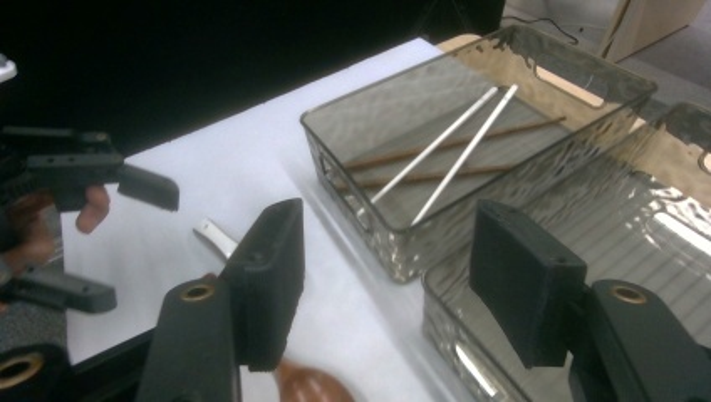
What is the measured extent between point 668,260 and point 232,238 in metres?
0.356

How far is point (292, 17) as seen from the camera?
1.183 meters

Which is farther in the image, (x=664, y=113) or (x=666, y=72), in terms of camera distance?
(x=666, y=72)

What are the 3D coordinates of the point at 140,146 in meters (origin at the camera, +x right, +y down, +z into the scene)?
(-0.686, -0.180, 1.159)

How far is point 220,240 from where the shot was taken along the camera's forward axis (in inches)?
12.79

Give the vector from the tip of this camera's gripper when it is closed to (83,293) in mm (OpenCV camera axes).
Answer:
(-144, 37, 68)

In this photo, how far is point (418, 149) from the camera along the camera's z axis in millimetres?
379

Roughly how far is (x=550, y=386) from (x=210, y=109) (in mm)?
1254

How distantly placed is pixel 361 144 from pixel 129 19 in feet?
2.995

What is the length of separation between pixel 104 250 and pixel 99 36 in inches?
33.51

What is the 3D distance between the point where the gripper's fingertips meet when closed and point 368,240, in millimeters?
190

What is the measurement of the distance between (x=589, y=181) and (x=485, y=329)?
0.150 metres

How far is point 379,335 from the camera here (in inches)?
10.51

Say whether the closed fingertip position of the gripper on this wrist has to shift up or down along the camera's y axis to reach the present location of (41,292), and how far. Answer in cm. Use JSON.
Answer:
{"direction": "down", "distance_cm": 3.6}

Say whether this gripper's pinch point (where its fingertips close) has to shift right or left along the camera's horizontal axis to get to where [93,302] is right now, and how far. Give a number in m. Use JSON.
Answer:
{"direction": "left", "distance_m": 0.141}

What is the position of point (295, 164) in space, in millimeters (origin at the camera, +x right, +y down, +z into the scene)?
(-62, -40, 390)

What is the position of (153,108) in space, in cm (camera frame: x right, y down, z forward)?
(-62.0, -29.3, 111.8)

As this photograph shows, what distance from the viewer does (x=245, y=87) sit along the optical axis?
4.105 feet

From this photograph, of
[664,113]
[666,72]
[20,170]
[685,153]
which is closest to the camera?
[20,170]

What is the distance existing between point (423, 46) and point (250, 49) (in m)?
0.830

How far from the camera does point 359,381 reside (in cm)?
24.9

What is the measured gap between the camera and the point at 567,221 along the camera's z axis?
309 mm

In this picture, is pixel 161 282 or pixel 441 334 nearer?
pixel 441 334

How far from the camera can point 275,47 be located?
1.215m

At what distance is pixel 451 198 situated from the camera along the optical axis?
33.8 cm

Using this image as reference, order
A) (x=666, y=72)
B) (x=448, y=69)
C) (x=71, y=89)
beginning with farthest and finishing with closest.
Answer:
(x=666, y=72) → (x=71, y=89) → (x=448, y=69)

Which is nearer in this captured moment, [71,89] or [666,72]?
[71,89]
